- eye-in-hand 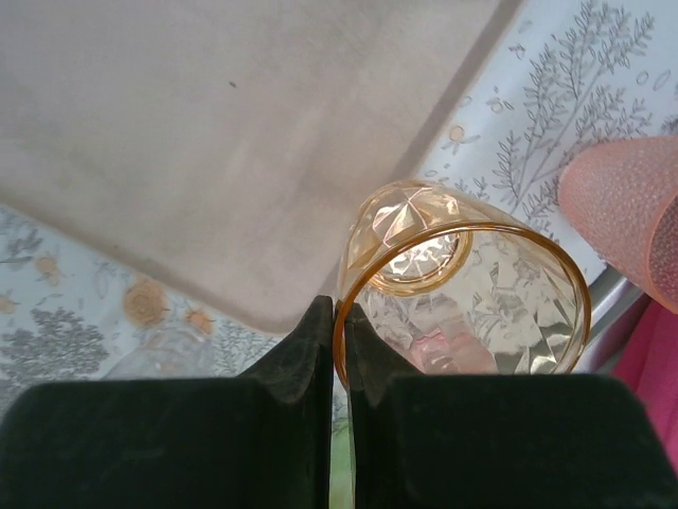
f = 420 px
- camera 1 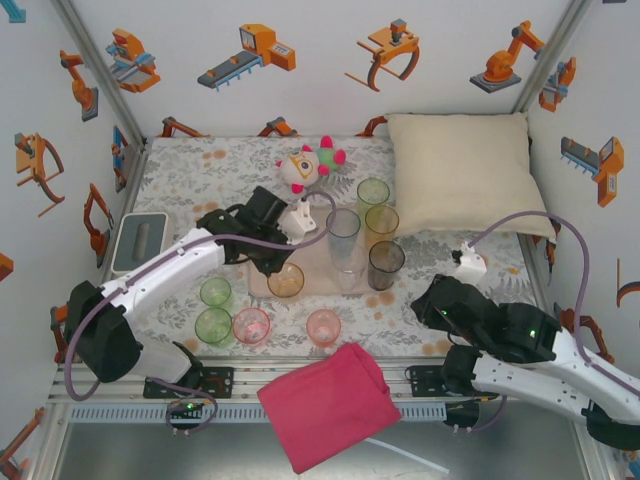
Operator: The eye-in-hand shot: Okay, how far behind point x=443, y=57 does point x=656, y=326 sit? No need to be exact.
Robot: 4 centimetres
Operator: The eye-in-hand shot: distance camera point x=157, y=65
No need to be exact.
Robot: 23 centimetres
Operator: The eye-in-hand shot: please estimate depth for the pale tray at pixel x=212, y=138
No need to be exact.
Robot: 24 centimetres
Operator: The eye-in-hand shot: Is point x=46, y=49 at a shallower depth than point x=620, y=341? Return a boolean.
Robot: True
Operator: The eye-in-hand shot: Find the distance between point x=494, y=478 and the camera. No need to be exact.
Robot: 3 centimetres
